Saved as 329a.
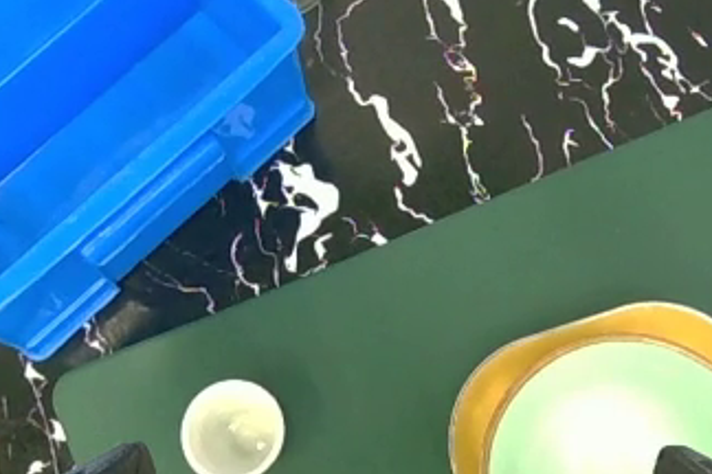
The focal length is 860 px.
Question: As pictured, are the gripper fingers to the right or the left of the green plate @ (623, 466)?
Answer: Left.

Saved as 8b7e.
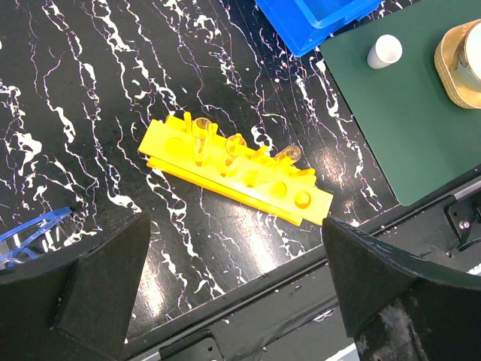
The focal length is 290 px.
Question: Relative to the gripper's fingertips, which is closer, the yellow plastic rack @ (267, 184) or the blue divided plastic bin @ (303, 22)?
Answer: The yellow plastic rack.

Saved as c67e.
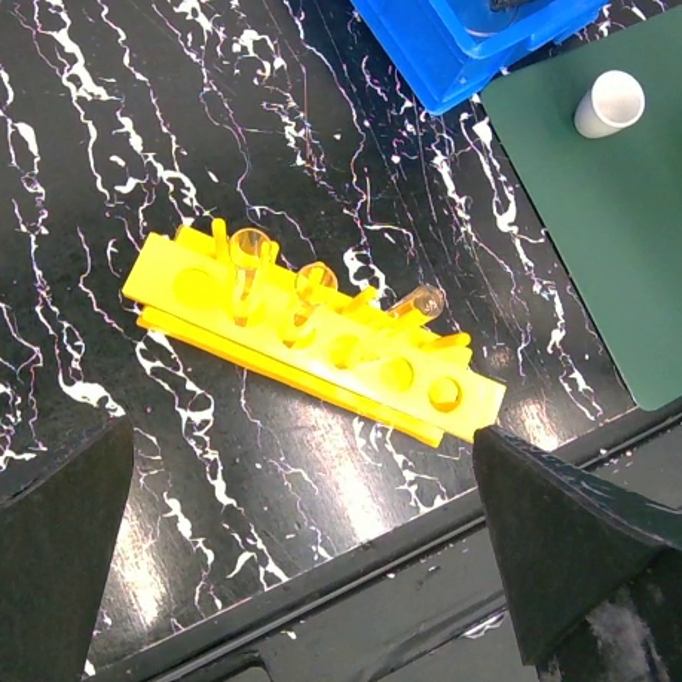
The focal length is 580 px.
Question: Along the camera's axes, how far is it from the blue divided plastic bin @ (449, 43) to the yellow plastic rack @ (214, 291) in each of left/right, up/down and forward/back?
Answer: 14.8 cm to the left, 17.7 cm down, 6.5 cm back.

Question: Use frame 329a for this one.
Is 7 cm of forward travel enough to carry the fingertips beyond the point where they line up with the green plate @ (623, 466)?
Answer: No.

